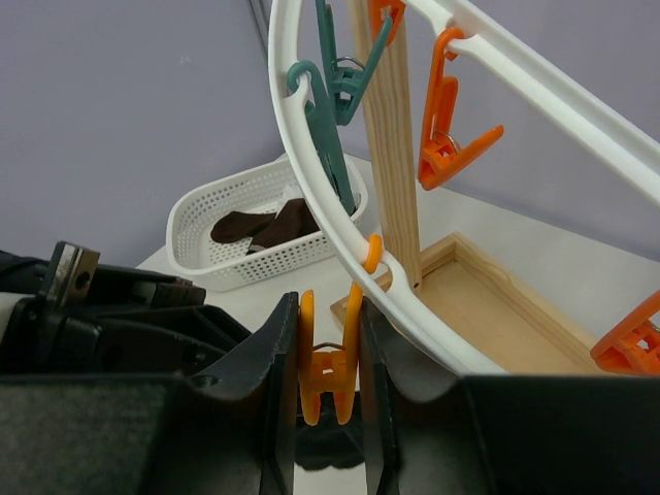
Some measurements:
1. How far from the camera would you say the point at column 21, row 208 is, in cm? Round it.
65
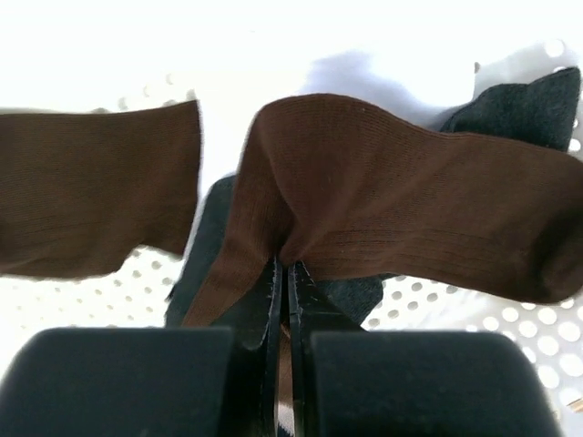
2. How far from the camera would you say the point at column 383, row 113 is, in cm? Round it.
12
